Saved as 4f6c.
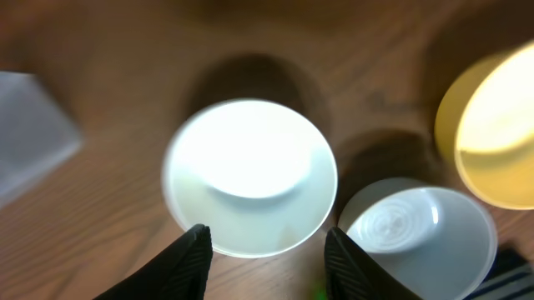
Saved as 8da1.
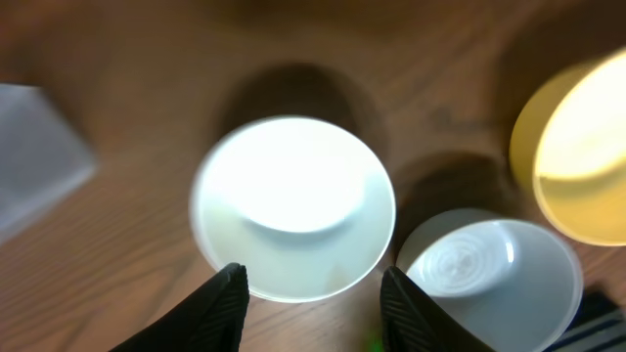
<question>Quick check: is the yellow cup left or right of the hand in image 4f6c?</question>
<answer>right</answer>
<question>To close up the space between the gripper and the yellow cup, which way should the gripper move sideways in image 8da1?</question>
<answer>right</answer>
